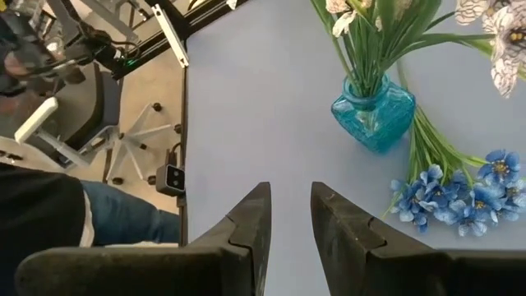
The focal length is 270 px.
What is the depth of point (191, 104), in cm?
58.8
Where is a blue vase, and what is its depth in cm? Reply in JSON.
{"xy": [375, 117], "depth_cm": 28.3}
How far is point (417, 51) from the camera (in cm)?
38.9
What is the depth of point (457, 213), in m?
0.267
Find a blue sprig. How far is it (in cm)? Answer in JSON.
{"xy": [466, 206], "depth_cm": 26.0}
